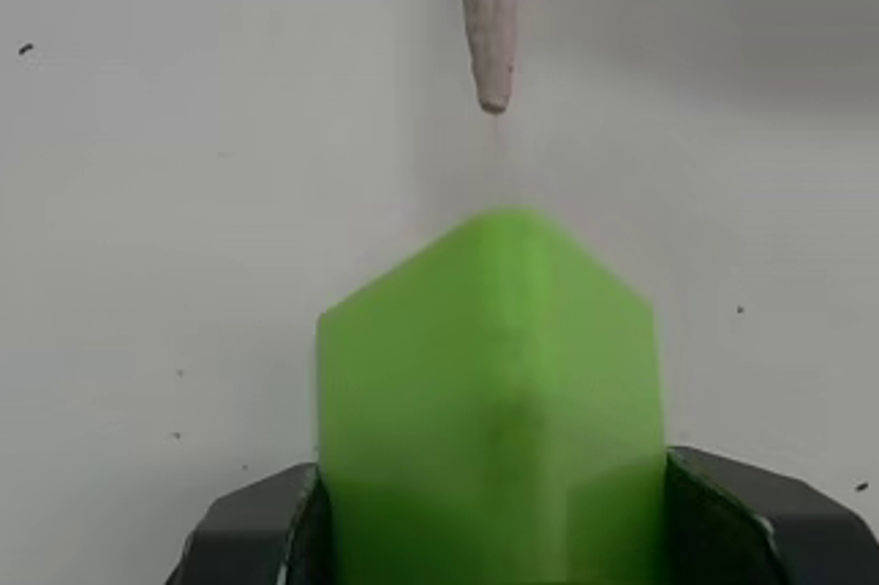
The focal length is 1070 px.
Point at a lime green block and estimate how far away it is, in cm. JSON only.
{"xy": [485, 436], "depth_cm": 8.4}
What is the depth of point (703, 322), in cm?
11.4
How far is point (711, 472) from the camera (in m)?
0.09
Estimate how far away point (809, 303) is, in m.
0.12
